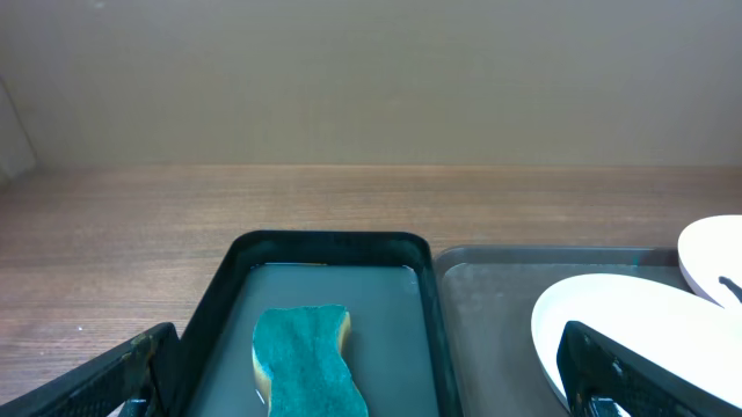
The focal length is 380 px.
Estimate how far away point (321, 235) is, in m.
0.37
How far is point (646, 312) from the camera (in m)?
0.33
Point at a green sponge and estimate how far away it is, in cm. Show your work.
Position in the image: (307, 388)
Edge pixels: (254, 367), (343, 361)
Apparent size = sqrt((343 - 254)**2 + (367 - 361)**2) = 89 px
Real size ~ 5.9 cm
Depth = focal length * real size / apparent size = 380 * 5.9 / 89 = 25.2 cm
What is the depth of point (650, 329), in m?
0.31
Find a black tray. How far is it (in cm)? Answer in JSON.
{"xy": [495, 278], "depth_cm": 37.3}
